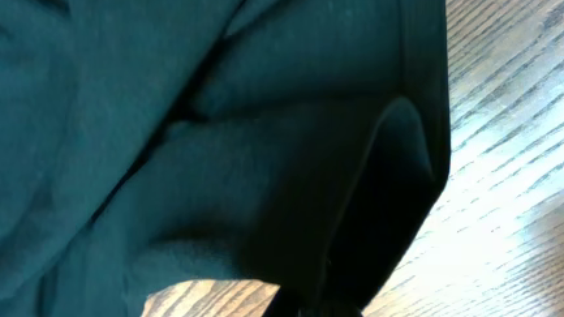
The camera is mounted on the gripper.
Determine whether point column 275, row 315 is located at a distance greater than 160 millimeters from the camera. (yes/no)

no

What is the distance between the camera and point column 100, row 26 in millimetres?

200

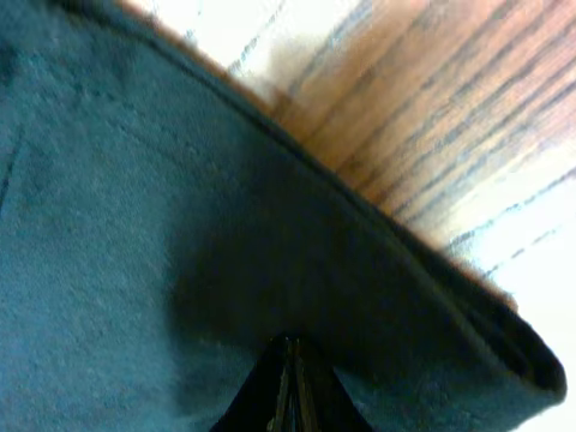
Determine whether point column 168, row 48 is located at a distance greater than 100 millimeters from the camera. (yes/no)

no

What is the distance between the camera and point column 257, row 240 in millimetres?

90

